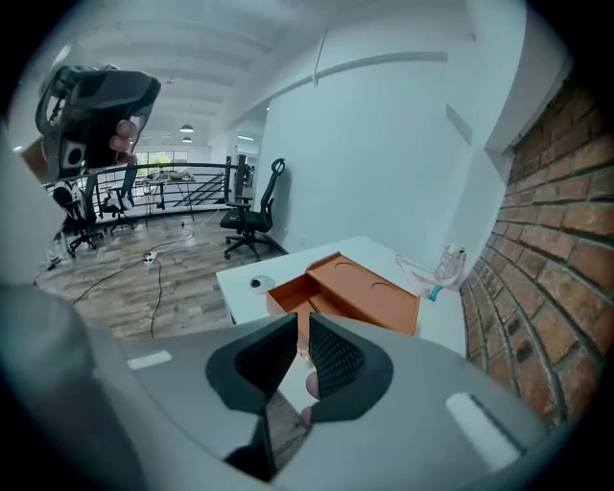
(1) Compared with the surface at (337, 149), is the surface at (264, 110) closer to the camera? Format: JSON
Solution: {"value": false}
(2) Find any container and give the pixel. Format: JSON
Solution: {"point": [357, 289]}
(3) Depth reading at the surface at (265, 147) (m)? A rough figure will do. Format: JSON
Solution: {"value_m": 1.9}
